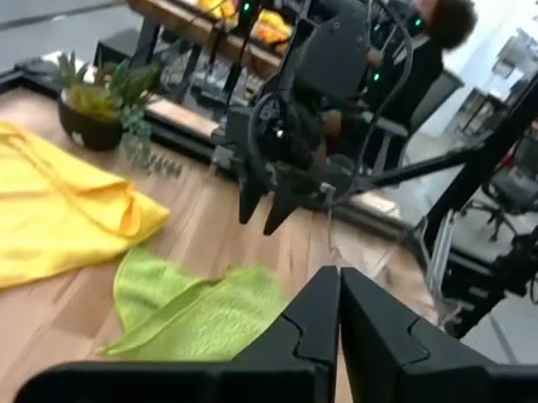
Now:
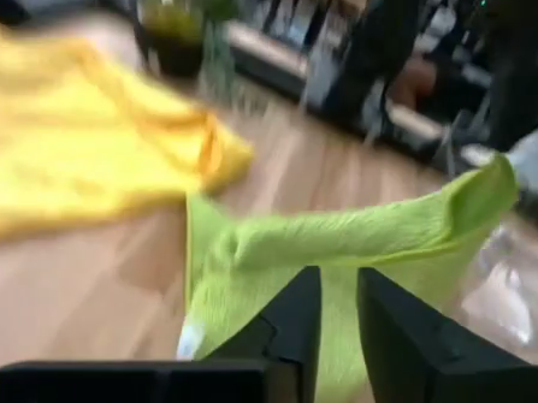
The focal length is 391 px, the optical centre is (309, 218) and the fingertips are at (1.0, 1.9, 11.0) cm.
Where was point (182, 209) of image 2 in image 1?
[107, 266]
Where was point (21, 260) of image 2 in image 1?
out of view
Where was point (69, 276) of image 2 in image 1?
[11, 329]
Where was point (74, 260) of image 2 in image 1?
[14, 316]
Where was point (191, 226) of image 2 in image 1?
[116, 280]
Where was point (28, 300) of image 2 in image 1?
out of view
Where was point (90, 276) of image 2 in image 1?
[29, 329]
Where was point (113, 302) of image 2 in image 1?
[51, 350]
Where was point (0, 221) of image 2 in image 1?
out of view
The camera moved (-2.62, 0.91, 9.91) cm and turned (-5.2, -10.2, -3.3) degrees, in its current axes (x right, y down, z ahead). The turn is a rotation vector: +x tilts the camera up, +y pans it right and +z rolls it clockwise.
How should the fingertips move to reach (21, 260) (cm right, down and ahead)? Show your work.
Same point in image 1: out of view, so can't triangulate
Depth by eye: about 24.4 cm
Right of the camera: about -18.2 cm
Down from the camera: about 2.6 cm
From the fingertips = (right, down, depth) - fingertips = (-18.2, 2.6, 24.4) - (1.0, 1.9, 11.0) = (-19.2, 0.7, 13.4) cm
Between the fingers? no
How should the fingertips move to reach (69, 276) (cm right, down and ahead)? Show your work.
Same point in image 1: (11, 329)
Lens distortion: small
Corrected for the turn = (11, 329) rotated by (5.2, 10.2, 3.3) degrees = (109, 269)
Parallax in x = 109 - 69 = 40 px
Pixels from centre = 109 - 309 = -200 px
Depth = (focal length * move right - pixels from centre * move ahead) / parallax = (391 * (-2.62) - (-200) * 9.91) / 40 = (-1024.42 - (-1982)) / 40 = 957.58 / 40 = 23.9 cm
Right of the camera: about -14.8 cm
Down from the camera: about 3.6 cm
From the fingertips = (right, down, depth) - fingertips = (-14.8, 3.6, 23.9) - (1.0, 1.9, 11.0) = (-15.8, 1.7, 12.9) cm
Between the fingers? no
